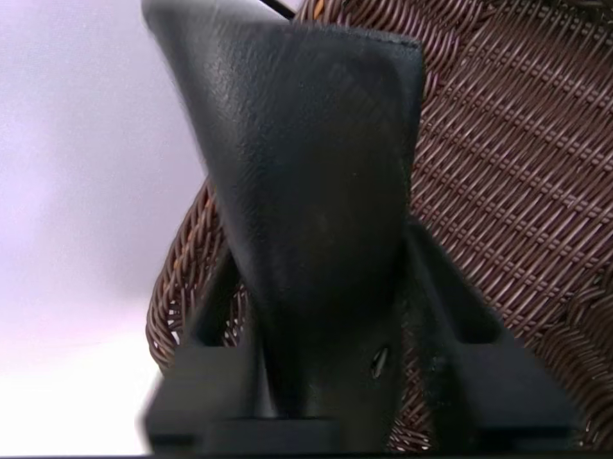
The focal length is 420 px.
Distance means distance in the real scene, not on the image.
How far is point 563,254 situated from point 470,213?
0.048 metres

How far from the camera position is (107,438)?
319 millimetres

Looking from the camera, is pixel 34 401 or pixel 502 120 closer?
pixel 502 120

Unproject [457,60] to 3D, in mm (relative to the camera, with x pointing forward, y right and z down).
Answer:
(233, 85, -94)

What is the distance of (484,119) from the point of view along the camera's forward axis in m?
0.225

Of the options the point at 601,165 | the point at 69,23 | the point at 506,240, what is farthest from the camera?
the point at 506,240

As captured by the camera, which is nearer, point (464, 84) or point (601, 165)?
point (601, 165)

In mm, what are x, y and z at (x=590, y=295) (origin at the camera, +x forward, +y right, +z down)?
(192, 131, 31)

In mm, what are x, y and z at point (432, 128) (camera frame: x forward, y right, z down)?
(238, 72, -58)

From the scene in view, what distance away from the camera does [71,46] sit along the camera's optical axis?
164mm

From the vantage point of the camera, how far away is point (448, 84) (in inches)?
9.23

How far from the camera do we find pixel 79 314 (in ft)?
0.747

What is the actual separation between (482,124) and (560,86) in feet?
0.126

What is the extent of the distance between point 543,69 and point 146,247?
0.226m

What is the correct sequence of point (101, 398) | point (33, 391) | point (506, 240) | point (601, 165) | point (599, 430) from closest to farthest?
1. point (599, 430)
2. point (601, 165)
3. point (506, 240)
4. point (33, 391)
5. point (101, 398)

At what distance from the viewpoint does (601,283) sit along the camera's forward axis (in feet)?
0.629

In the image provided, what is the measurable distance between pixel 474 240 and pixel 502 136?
5.7cm

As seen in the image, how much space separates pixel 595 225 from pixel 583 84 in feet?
0.224

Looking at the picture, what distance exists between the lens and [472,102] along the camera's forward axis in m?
0.228

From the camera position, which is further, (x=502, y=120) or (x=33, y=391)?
(x=33, y=391)

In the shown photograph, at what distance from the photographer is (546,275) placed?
0.206m

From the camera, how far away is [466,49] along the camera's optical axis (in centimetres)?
23.0

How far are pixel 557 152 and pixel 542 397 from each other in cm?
16.8
